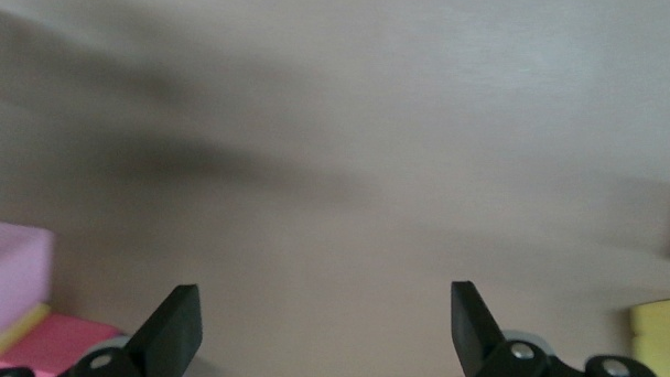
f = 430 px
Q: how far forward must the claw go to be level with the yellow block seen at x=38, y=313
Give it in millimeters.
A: ~179 millimeters.
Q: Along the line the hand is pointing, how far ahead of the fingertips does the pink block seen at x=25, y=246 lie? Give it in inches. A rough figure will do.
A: ~7 inches.
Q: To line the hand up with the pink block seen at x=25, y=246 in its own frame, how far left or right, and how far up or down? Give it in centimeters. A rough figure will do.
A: Left 25 centimeters and down 5 centimeters.
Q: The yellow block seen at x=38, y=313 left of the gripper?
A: Yes.
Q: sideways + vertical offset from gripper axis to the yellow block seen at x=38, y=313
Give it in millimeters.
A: Left 252 millimeters and down 112 millimeters.
